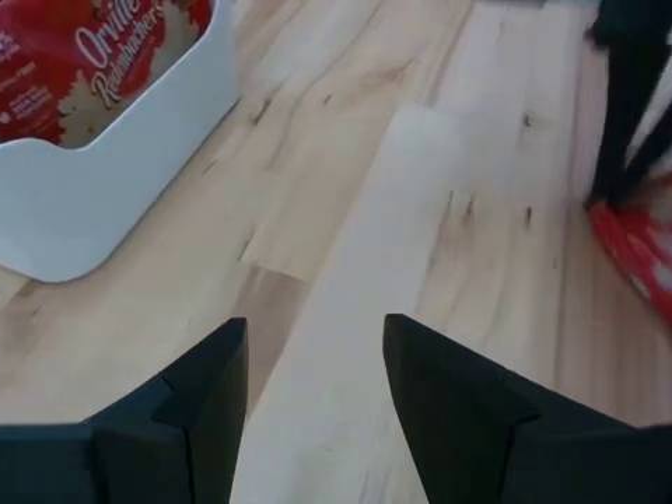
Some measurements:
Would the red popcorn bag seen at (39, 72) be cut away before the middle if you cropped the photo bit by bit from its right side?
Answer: no
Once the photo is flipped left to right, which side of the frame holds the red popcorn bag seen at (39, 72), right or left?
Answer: right
